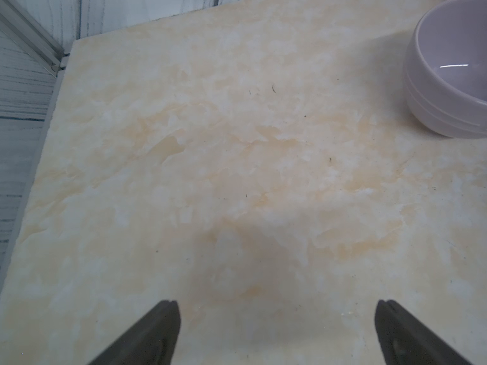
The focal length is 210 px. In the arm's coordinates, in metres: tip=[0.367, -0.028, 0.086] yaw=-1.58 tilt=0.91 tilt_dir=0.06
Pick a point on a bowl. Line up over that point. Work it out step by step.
Bowl: at (486, 63)
Spot straight below the gripper: (280, 301)
Gap right in the picture ~ 0.186 m
Gap up in the picture ~ 0.174 m
Picture right, in the arm's axes = (cos(yaw), sin(yaw)) = (cos(-1.58), sin(-1.58)) = (-0.009, -1.000)
Picture up, in the arm's axes = (-sin(yaw), cos(yaw)) = (1.000, -0.009)
Move = gap right * picture right + gap up * picture up = 0.186 * (-0.009, -1.000) + 0.174 * (1.000, -0.009) = (0.172, -0.188) m
Goal = tip + move = (0.367, -0.028) + (0.172, -0.188) = (0.539, -0.216) m
Distance to move = sqrt(0.172**2 + (-0.188)**2) = 0.255 m
Lined up to begin with (within 0.02 m)? 0.255 >= 0.02, so no
